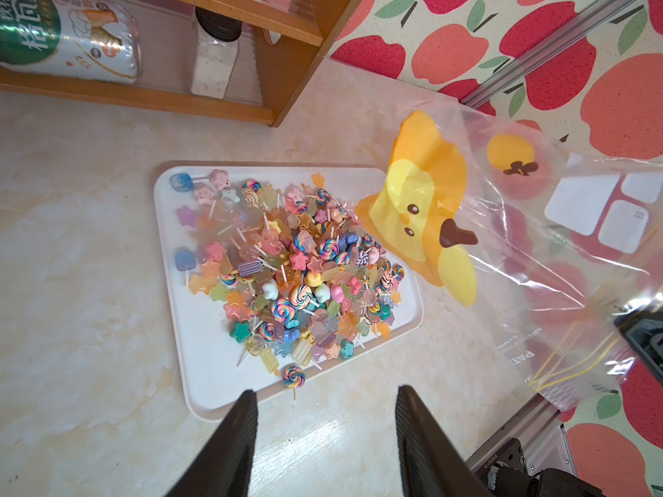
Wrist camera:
the shaker at 213,56 lateral displacement (centimeters; count right as positive) = -11.4
the shaker at 213,56 distance along gripper axis (centimeters) = 28.3
